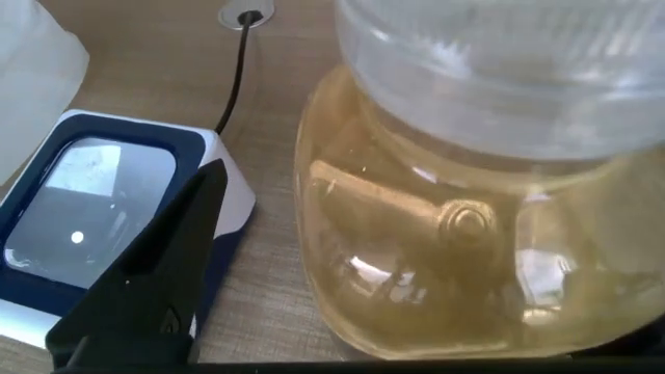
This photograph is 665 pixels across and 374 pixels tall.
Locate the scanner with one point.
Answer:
(94, 197)

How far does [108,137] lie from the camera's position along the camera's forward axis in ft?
0.579

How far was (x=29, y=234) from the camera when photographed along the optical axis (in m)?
0.160

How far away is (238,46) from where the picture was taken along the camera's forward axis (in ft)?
0.906

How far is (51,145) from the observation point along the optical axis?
0.583 feet

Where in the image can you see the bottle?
(469, 229)

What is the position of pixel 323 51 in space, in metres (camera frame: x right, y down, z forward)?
(-0.006, -0.105, 0.267)

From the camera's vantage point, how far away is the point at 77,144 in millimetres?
179

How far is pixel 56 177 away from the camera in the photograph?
6.77 inches

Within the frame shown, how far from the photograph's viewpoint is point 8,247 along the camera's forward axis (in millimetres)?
157

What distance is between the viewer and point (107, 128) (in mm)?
177
